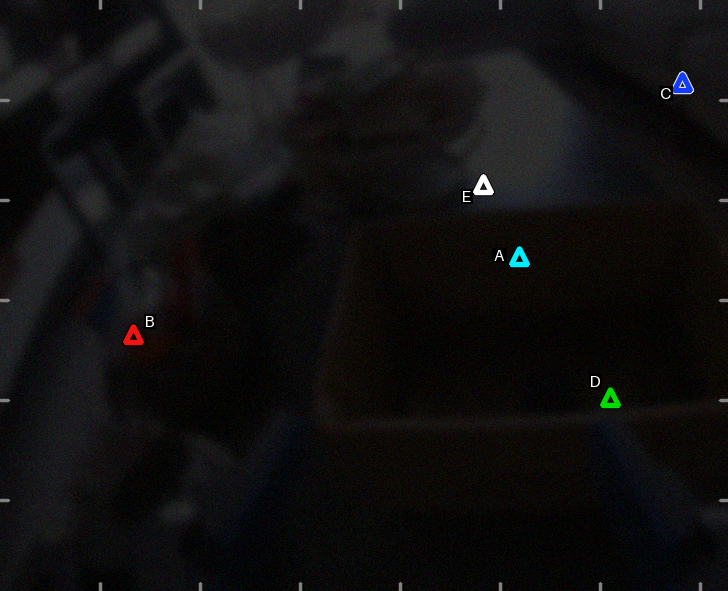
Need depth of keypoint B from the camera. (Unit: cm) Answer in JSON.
{"answer_cm": 41.8}
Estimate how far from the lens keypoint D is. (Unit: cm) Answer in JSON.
{"answer_cm": 29.0}
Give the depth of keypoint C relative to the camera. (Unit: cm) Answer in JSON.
{"answer_cm": 94.4}
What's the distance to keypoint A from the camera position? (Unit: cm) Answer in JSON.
{"answer_cm": 28.9}
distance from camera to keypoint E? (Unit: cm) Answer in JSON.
{"answer_cm": 56.3}
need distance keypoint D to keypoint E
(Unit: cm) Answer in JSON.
{"answer_cm": 34.8}
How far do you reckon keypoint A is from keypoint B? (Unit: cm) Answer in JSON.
{"answer_cm": 36.1}
